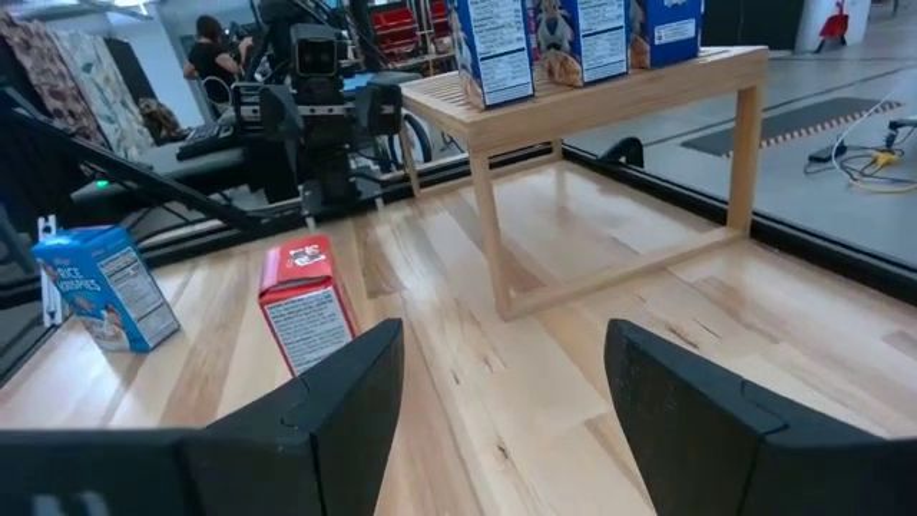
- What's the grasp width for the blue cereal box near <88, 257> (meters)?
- 0.089 meters
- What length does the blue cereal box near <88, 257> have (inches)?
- 5.5 inches
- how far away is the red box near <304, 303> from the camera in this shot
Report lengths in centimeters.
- 26.4 centimeters
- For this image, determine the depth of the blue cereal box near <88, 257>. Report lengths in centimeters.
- 42.4 centimeters
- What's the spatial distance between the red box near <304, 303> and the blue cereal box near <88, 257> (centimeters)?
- 30.5 centimeters
